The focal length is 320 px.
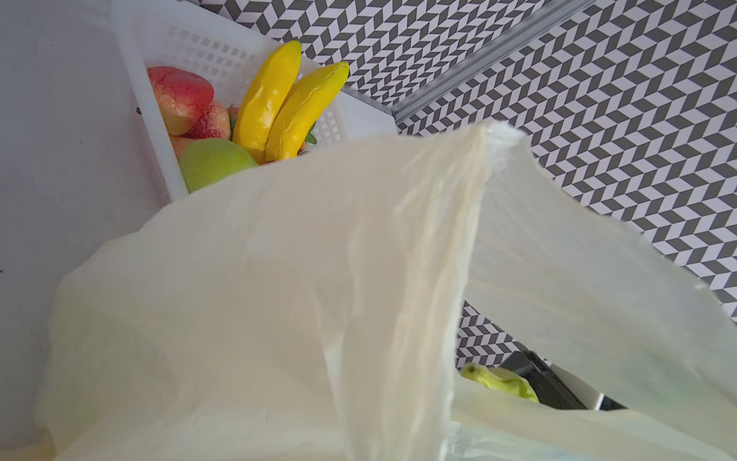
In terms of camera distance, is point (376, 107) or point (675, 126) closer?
point (675, 126)

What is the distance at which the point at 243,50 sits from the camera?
369 millimetres

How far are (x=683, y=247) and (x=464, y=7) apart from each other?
0.56 metres

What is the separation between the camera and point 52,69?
32.1cm

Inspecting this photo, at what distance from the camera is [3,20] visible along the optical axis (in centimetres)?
30.7

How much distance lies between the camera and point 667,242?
581 mm

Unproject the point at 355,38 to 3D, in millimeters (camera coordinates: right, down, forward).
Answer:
(-19, -311, 611)

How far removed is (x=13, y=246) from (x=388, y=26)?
1.912 ft

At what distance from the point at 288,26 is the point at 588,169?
23.66 inches

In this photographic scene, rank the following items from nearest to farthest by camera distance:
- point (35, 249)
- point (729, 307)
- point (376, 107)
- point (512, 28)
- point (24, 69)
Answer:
1. point (35, 249)
2. point (24, 69)
3. point (729, 307)
4. point (512, 28)
5. point (376, 107)

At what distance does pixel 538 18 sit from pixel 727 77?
320 mm

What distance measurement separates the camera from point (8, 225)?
0.845 feet

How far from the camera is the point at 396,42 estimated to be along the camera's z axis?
0.65m

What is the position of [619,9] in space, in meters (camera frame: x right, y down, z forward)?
(0.452, -0.370, 0.626)

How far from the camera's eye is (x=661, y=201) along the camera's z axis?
587 mm

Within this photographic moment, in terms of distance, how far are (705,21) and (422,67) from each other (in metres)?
0.47

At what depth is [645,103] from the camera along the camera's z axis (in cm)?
60.3

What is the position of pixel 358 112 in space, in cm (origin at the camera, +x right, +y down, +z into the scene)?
(-1.6, -23.7, 74.1)

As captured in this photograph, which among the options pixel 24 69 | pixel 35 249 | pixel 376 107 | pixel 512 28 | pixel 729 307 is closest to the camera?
pixel 35 249

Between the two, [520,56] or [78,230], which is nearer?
[78,230]

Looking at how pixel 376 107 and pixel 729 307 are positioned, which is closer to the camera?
pixel 729 307

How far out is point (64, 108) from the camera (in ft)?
1.04

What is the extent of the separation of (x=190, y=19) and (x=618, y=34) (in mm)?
704
